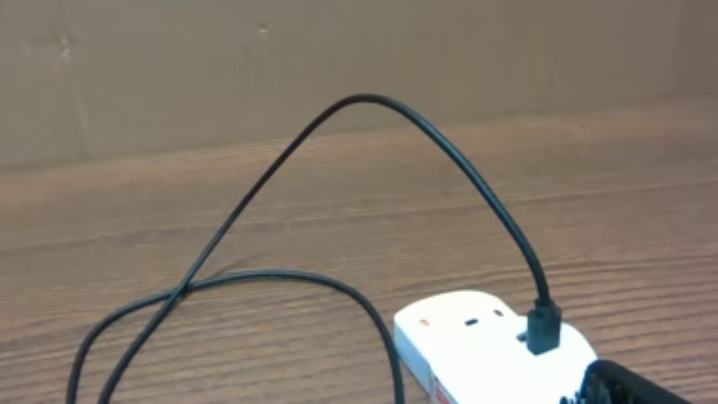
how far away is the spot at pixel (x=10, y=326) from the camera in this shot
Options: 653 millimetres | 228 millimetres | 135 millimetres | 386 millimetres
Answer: 386 millimetres
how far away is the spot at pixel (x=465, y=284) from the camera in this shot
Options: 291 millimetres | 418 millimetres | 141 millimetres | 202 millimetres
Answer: 418 millimetres
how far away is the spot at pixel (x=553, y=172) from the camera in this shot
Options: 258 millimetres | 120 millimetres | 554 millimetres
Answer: 554 millimetres
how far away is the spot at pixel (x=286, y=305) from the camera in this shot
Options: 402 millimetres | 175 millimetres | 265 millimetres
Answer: 402 millimetres
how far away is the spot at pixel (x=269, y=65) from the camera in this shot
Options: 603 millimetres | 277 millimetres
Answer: 603 millimetres
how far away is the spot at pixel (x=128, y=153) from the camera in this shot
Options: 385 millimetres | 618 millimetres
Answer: 618 millimetres
